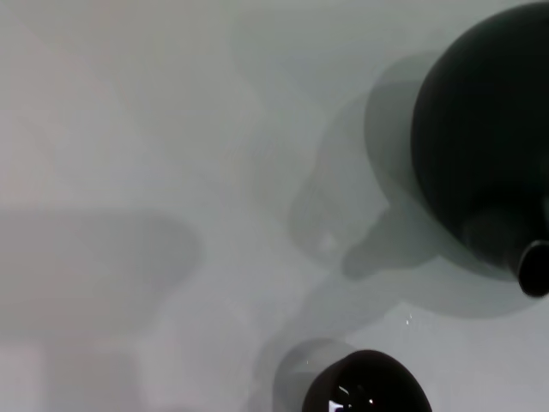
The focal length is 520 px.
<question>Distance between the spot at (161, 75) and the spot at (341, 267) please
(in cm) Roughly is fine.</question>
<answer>13 cm</answer>
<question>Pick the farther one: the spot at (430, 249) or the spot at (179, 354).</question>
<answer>the spot at (430, 249)</answer>
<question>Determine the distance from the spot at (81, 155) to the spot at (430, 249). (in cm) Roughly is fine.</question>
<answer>17 cm</answer>
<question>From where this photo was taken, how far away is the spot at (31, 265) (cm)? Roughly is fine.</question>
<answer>21 cm</answer>
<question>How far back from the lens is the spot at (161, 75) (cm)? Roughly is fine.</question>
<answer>26 cm</answer>
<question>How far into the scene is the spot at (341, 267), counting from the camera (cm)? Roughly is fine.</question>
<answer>24 cm</answer>
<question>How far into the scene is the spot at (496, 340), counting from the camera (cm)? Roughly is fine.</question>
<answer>25 cm</answer>
